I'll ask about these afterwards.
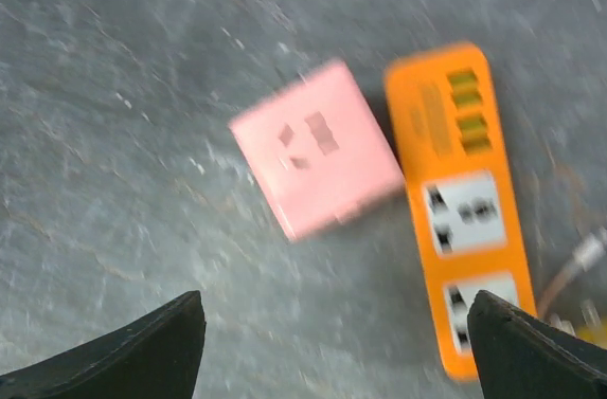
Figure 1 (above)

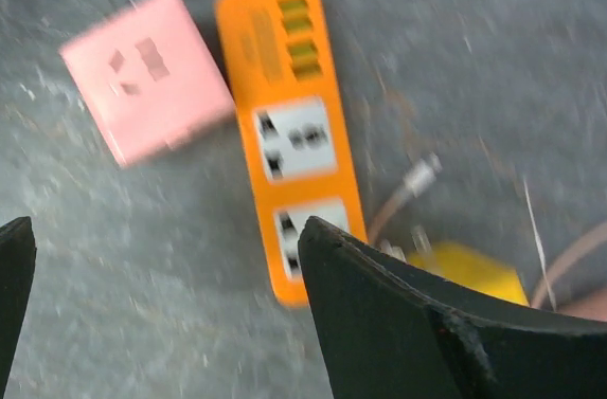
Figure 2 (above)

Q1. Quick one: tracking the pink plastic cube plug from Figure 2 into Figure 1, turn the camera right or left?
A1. right

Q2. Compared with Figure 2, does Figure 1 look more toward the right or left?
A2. left

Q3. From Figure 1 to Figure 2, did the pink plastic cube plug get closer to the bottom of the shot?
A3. no

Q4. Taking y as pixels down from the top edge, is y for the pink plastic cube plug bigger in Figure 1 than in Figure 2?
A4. yes

